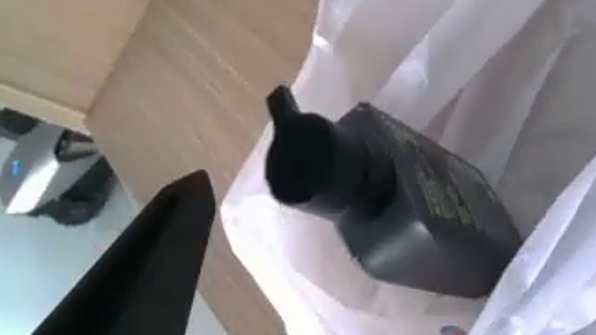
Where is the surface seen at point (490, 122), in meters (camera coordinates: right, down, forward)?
(0.096, -0.023, 0.293)

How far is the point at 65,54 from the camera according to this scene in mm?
546

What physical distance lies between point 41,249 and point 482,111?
6.490 feet

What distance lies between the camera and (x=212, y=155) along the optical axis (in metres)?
0.439

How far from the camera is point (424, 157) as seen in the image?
23.3cm

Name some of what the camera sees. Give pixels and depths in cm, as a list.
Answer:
- bottle (409, 212): 20.4 cm

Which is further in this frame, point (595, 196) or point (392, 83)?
point (392, 83)

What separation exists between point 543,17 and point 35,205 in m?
1.678

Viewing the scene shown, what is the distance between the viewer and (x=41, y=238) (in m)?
2.058

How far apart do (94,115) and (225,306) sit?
0.252m

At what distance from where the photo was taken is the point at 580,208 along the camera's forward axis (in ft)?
0.631

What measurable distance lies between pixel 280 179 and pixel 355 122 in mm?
38

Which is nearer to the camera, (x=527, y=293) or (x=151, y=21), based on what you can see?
(x=527, y=293)

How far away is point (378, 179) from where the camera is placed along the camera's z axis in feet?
0.671

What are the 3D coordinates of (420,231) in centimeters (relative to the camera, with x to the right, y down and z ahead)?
(4.2, 2.2, 20.3)

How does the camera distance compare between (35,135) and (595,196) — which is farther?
(35,135)

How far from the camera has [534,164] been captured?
0.273 m

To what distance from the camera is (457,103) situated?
30.3 cm
